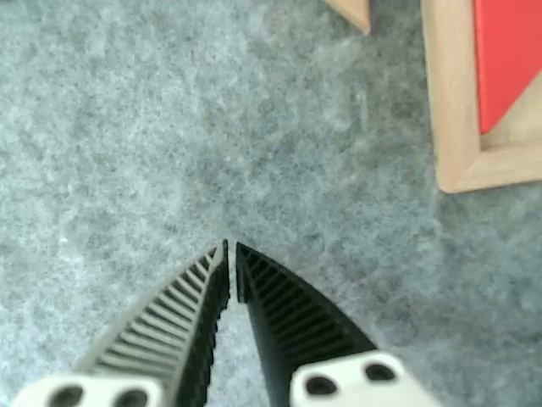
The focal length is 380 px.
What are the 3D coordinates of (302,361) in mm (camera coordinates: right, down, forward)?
(8, 33, 80)

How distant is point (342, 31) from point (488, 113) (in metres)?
0.047

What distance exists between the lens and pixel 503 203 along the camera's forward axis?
12.0 cm

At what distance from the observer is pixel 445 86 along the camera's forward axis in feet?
0.350

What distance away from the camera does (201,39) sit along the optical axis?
11.4 centimetres

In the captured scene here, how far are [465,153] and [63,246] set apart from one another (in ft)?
0.435

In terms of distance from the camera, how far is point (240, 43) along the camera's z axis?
0.113m

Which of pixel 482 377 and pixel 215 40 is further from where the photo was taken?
pixel 482 377

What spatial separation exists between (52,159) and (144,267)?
4.7cm

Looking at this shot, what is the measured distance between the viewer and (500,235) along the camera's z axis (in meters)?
0.124

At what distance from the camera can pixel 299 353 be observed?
0.082 meters

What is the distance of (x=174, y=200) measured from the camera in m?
0.128

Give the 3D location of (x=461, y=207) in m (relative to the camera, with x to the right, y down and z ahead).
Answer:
(0.063, 0.002, 0.122)

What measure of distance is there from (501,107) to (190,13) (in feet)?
0.300

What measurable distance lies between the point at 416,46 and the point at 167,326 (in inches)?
3.98

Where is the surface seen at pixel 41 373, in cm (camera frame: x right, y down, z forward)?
(-8.6, 6.7, 14.9)

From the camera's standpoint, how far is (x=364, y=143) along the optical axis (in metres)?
0.120

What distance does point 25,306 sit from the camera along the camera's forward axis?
141 mm

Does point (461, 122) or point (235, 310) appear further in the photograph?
point (235, 310)

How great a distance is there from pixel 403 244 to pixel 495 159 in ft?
0.122
